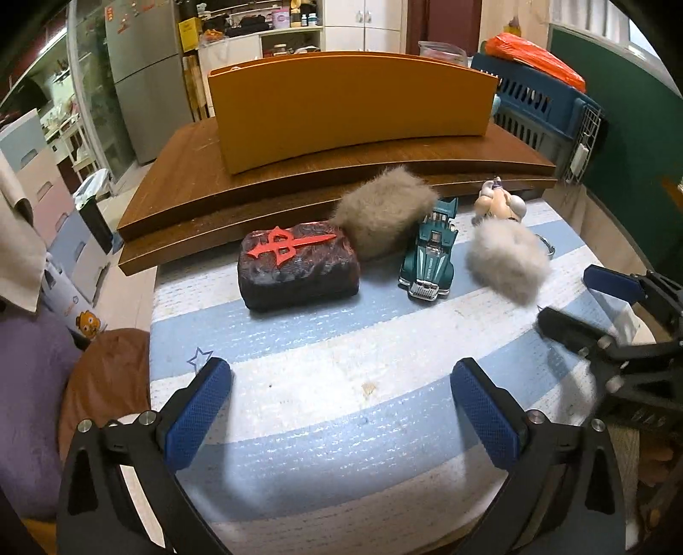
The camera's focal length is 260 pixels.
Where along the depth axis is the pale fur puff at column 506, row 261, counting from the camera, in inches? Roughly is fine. Around 5 in.
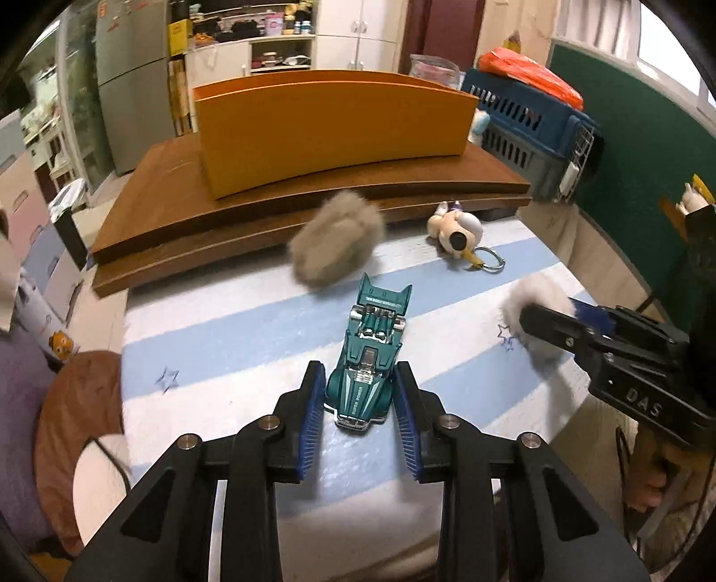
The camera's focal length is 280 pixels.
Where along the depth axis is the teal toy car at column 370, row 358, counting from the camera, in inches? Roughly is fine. Around 4 in.
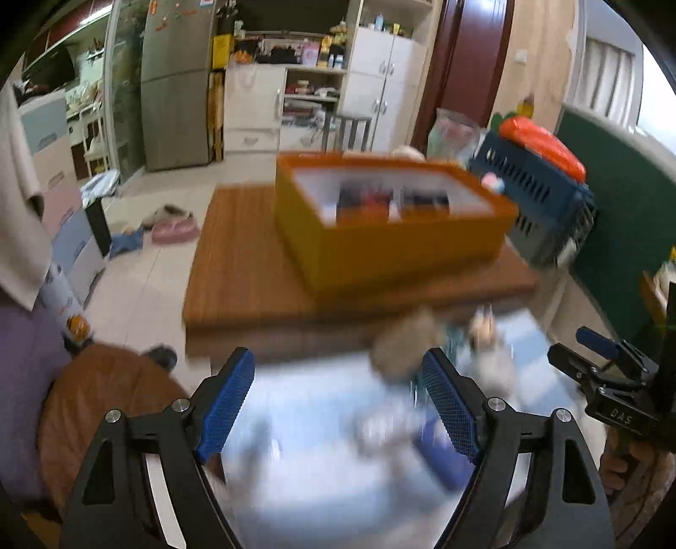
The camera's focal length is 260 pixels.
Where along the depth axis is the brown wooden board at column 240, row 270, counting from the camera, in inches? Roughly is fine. Around 8 in.
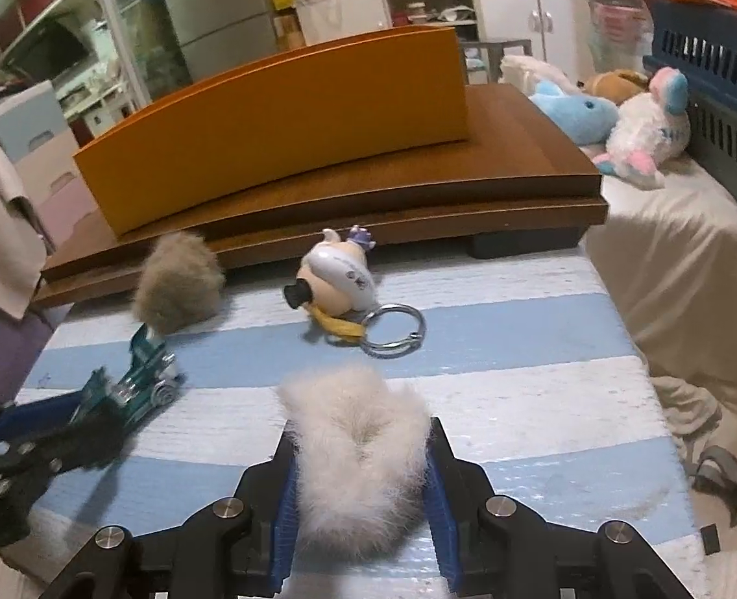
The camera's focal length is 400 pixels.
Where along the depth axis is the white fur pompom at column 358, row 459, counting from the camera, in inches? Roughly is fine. Around 4 in.
